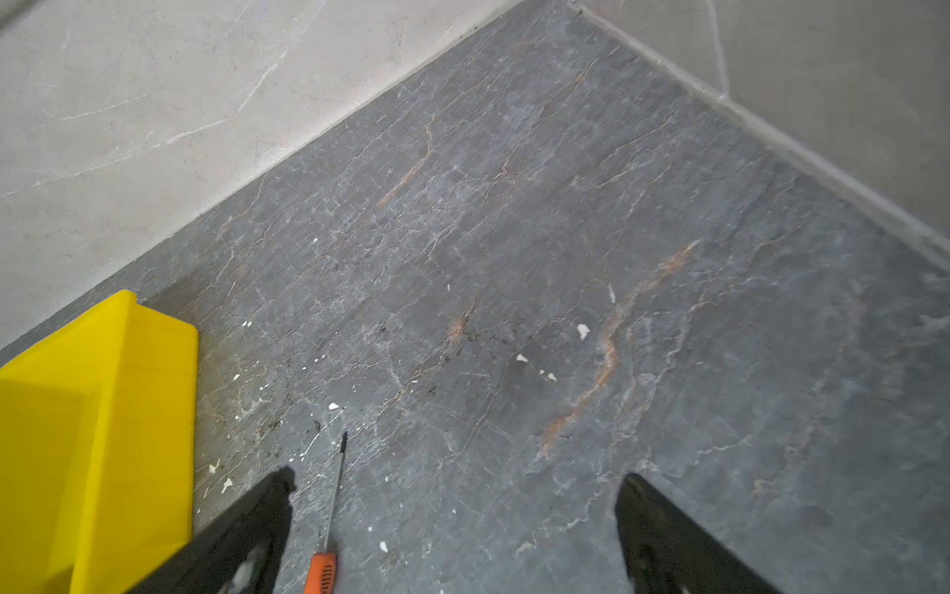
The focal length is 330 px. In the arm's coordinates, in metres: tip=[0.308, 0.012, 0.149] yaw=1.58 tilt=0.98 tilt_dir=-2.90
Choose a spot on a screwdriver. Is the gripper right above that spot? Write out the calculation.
Screwdriver: pixel (330, 514)
Where the gripper would land: (523, 481)
Gap right in the picture: about -0.142 m
Gap up in the picture: about -0.020 m
Picture right, in the arm's axes = (cos(yaw), sin(yaw)) = (cos(1.58), sin(1.58)) = (-0.009, 1.000)
Picture up, in the arm's axes = (-sin(yaw), cos(yaw)) = (-1.000, -0.009)
Move = gap right * picture right + gap up * picture up = -0.142 * (-0.009, 1.000) + (-0.020) * (-1.000, -0.009) = (0.021, -0.142) m
Goal = tip + move = (0.308, 0.012) + (0.021, -0.142) = (0.329, -0.130) m
Length of the move = sqrt(0.021^2 + (-0.142)^2) = 0.144 m
Lined up (within 0.02 m)? 0.144 >= 0.02, so no
